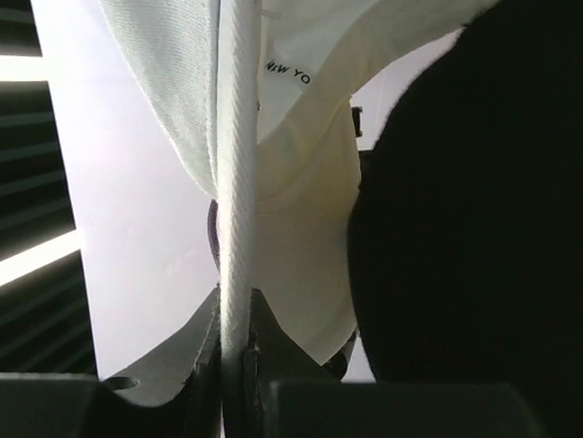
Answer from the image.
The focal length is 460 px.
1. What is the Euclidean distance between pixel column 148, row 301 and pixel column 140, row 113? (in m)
0.396
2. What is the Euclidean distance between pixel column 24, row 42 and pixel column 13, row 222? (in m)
0.893
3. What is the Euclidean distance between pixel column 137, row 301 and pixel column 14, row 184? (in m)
1.668
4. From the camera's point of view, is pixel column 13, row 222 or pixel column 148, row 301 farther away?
pixel column 13, row 222
